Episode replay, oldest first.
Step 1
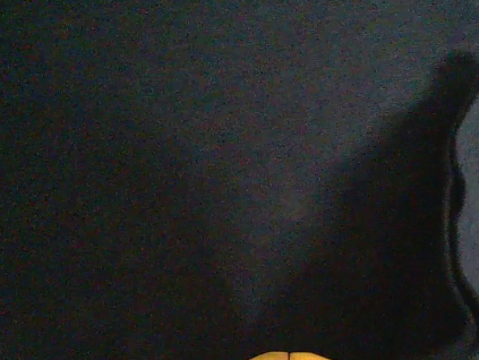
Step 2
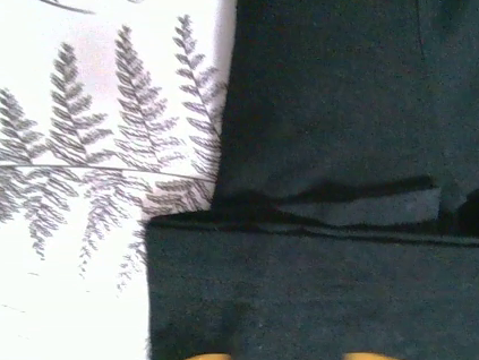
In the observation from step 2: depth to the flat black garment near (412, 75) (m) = 0.170
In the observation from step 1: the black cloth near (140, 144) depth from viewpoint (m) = 0.100
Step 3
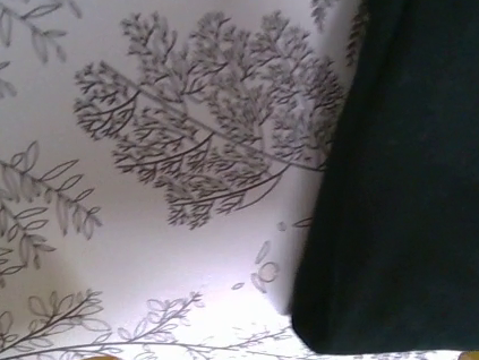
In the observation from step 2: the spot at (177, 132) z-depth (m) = 0.147
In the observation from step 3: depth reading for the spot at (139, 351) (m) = 0.118
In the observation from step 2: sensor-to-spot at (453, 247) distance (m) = 0.171
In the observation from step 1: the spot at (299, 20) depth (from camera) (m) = 0.114
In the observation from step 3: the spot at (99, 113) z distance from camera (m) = 0.105
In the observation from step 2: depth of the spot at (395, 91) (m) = 0.167
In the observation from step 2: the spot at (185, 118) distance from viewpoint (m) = 0.148
